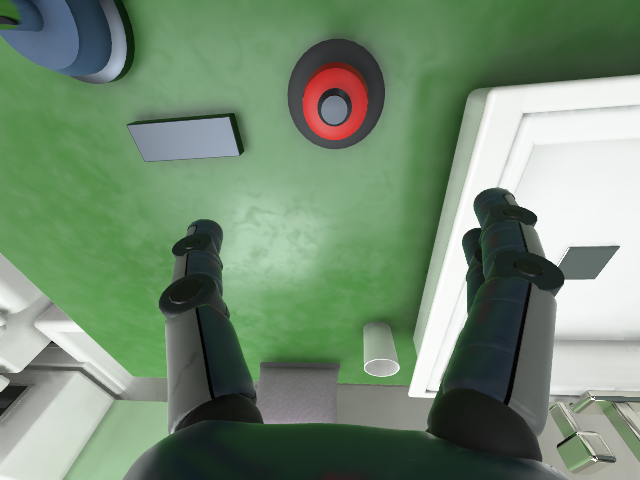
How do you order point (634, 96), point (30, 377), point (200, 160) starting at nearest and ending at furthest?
point (634, 96) → point (200, 160) → point (30, 377)

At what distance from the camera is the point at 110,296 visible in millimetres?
578

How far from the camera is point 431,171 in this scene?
356 mm

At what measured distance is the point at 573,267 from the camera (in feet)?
1.327

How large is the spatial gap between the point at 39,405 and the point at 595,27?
238.4 centimetres

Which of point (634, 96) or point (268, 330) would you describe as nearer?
point (634, 96)

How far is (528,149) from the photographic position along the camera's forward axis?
218mm

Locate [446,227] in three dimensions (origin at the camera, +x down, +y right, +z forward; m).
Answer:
(-0.018, 0.180, 0.363)

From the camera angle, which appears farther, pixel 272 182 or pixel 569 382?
pixel 569 382

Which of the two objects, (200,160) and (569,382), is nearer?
(200,160)

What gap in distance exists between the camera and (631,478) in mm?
1241

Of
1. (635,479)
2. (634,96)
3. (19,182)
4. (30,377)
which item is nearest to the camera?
(634,96)

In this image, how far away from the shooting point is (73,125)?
0.352m

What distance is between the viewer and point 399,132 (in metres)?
0.329

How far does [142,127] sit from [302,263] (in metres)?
0.310

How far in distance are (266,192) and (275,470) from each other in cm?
38.3

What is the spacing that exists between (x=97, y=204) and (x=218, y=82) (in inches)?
12.12

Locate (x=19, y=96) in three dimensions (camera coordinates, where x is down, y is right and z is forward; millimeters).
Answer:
(-188, -394, 334)

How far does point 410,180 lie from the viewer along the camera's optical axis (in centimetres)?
36.6

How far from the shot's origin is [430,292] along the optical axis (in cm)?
44.2

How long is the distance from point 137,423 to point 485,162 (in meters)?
2.257

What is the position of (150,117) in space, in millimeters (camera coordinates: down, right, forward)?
(-163, -225, 339)

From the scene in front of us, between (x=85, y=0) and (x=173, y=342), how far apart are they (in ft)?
1.175
